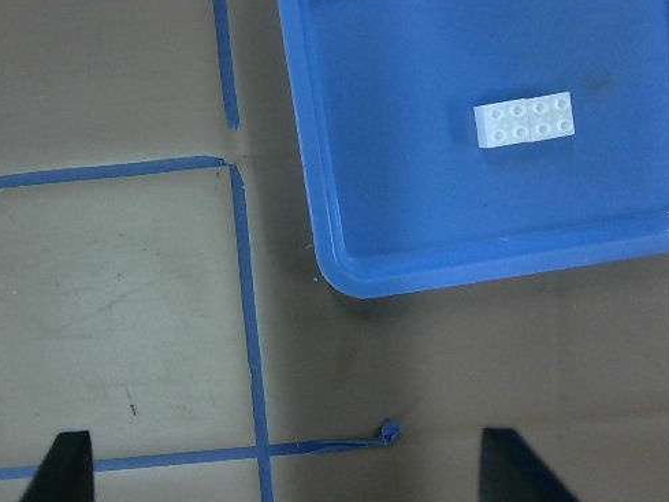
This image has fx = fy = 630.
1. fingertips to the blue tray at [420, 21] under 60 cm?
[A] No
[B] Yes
B
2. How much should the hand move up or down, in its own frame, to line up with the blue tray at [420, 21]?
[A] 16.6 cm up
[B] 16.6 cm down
A
